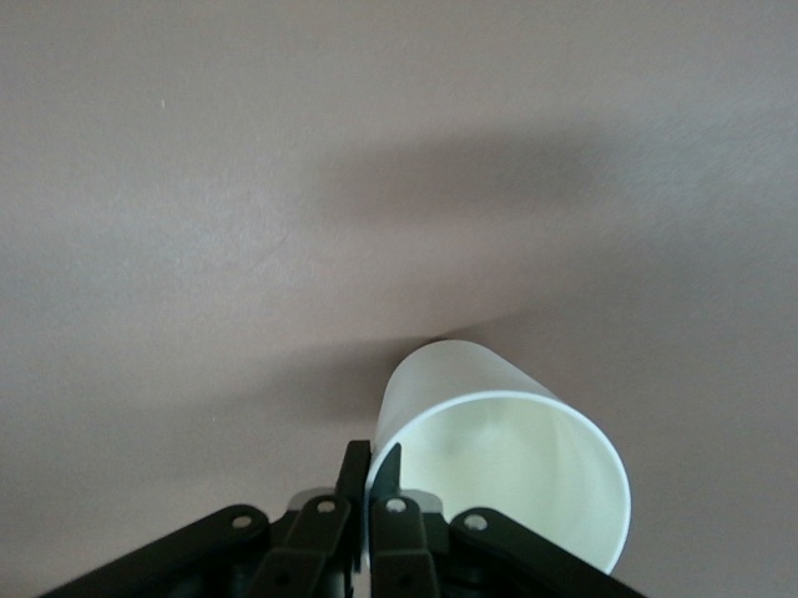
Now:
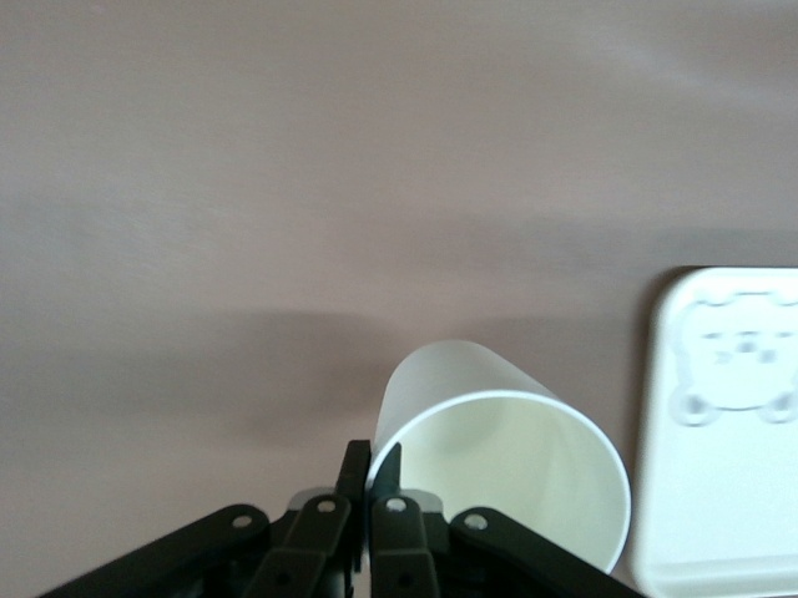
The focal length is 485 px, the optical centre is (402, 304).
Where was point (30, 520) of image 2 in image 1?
hidden
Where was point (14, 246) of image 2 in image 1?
[511, 266]
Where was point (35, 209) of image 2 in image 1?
[531, 218]
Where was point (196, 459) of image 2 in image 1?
[722, 474]
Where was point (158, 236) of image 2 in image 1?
[671, 220]
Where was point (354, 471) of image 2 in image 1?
on the gripper
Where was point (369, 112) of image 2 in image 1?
out of view
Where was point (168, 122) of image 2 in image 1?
[676, 74]
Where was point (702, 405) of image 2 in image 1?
out of view
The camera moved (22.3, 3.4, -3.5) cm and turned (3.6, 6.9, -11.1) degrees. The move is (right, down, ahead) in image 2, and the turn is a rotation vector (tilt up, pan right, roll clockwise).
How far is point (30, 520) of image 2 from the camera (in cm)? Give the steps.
Match in image 1: hidden, so can't triangulate
Depth by eye ≈ 26.8 cm
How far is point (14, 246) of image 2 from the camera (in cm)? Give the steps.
Match in image 1: (511, 266)
Lens distortion: small
Without the rotation = (511, 266) rotated by (-3.6, -6.9, 11.1) degrees = (453, 312)
Parallax in x = 453 - 14 = 439 px
Pixels from centre = 453 - 402 = 51 px
Depth = (focal length * move right - pixels from centre * move ahead) / parallax = (485 * 22.3 - 51 * (-3.5)) / 439 = (10815.5 - (-178.5)) / 439 = 10994 / 439 = 25.0 cm
